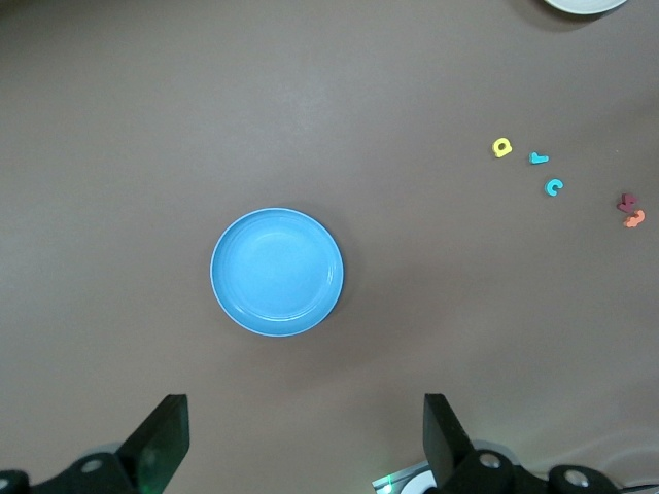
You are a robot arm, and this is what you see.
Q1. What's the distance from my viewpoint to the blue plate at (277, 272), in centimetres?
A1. About 61.3 centimetres.

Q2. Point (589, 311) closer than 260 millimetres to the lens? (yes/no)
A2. No.

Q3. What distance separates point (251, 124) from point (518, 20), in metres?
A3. About 0.407 metres.

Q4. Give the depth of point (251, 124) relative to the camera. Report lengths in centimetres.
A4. Depth: 57.6 centimetres.

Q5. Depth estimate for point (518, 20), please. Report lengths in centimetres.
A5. It's roughly 56.0 centimetres from the lens.

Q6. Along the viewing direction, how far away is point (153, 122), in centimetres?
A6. Looks like 57.1 centimetres.

